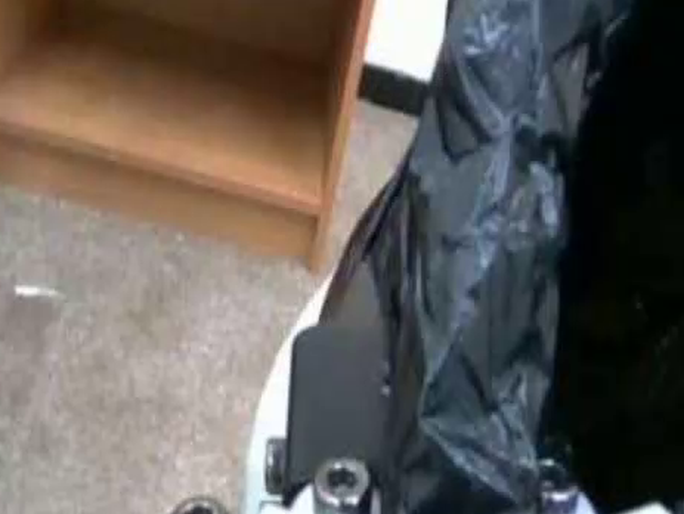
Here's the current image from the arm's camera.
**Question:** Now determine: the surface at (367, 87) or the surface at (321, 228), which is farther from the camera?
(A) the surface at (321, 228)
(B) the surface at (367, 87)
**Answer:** (B)

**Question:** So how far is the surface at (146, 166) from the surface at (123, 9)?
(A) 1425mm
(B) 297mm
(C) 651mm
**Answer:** (B)

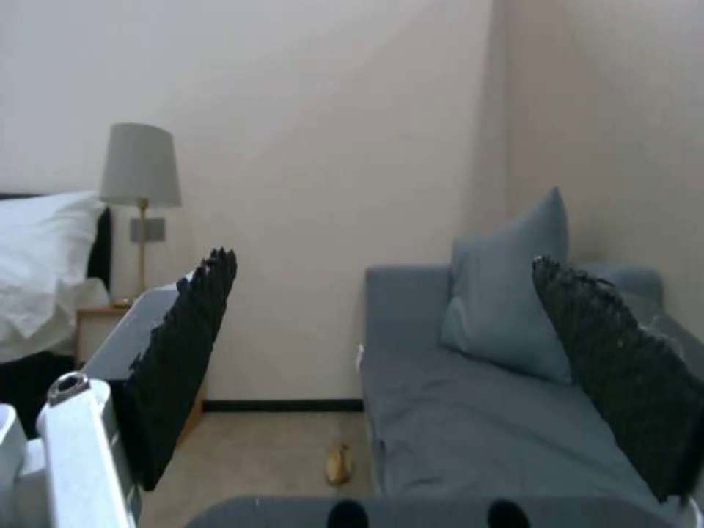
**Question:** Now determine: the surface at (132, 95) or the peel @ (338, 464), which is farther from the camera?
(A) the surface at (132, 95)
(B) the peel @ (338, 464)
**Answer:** (A)

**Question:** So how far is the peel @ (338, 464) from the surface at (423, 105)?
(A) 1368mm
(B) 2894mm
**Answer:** (A)

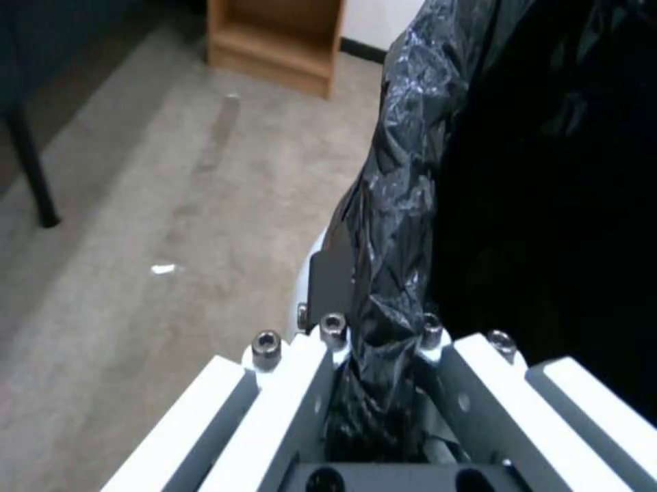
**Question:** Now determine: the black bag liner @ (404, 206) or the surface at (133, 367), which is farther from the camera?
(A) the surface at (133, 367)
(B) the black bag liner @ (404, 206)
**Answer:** (A)

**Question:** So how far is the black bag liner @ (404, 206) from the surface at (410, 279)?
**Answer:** 17mm

